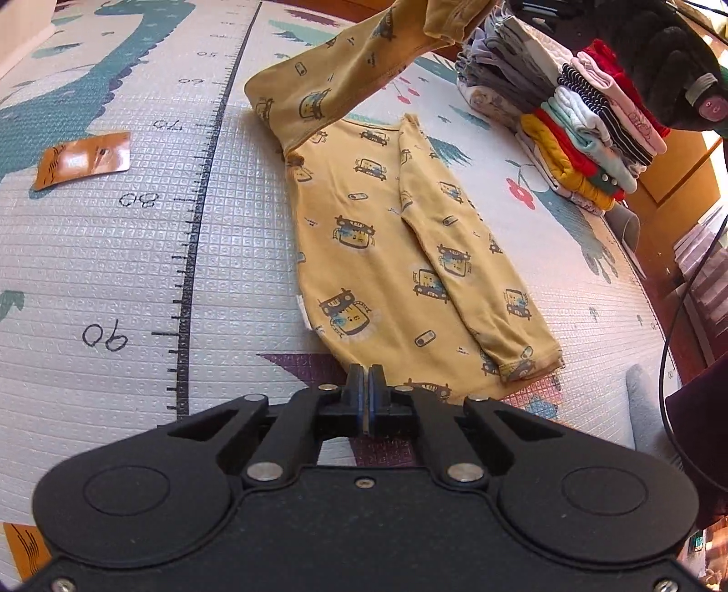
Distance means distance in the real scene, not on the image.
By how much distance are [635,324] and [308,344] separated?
0.534 m

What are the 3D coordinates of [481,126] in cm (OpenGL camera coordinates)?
(21.8, 31.6, -55.9)

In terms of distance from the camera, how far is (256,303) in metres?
0.194

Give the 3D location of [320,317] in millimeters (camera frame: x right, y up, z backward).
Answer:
(-27, -14, -199)

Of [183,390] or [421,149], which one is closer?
[183,390]

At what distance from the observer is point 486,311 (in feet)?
0.858

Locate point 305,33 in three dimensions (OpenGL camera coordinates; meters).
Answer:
(-0.120, 0.520, -0.525)

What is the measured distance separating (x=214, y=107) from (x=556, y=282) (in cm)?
42.3

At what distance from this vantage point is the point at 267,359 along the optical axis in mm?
178

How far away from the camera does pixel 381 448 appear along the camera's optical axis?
0.176 m

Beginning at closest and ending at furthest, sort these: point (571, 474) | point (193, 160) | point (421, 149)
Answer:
point (571, 474) < point (193, 160) < point (421, 149)

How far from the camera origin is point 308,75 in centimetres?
23.5

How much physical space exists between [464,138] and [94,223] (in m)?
0.501

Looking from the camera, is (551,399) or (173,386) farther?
(551,399)

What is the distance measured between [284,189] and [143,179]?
4.50 inches

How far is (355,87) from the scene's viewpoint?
20.6cm

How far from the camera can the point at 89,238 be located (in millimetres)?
162

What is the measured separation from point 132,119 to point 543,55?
27.36 inches

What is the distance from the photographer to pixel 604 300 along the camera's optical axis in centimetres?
40.3

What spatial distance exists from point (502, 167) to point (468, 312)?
0.341 meters

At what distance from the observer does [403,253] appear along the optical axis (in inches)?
10.26

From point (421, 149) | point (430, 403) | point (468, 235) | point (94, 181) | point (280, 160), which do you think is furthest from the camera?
point (421, 149)
